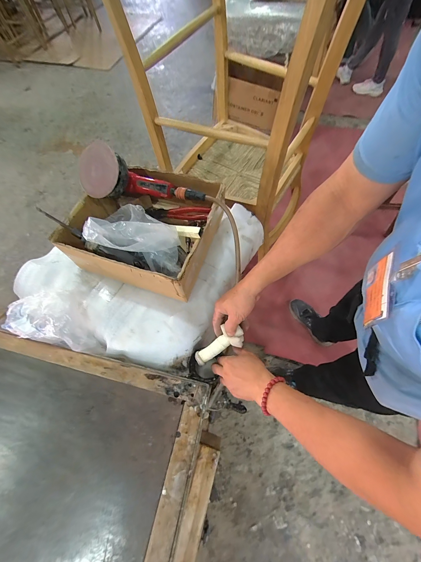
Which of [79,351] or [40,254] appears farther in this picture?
[40,254]

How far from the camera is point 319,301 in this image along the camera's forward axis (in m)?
1.193

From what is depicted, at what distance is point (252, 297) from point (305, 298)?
88.6cm

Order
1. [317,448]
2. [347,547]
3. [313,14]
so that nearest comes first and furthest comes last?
[317,448] → [313,14] → [347,547]

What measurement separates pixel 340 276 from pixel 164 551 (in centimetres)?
121.0

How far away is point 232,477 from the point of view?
93.6 centimetres

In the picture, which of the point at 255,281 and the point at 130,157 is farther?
the point at 130,157

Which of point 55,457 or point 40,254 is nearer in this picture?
point 55,457

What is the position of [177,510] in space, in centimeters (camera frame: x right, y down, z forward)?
(-5.6, 39.1, 38.3)

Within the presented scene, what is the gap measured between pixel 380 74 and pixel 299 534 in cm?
310.5

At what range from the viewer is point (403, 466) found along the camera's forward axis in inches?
8.95

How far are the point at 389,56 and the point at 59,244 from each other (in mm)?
2821

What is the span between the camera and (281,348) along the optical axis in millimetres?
1133

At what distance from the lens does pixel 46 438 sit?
0.433 m

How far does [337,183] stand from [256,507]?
3.842 ft

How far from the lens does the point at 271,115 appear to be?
64.96 inches

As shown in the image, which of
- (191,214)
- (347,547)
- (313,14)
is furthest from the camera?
(347,547)

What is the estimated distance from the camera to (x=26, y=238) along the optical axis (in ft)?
4.998

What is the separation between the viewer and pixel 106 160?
498 mm

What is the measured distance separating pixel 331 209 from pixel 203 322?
34.7 cm

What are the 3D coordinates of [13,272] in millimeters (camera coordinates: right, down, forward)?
(-1216, -51, 1388)

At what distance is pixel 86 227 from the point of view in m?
0.445

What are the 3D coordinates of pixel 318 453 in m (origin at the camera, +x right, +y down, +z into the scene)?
(0.142, 0.225, 0.294)
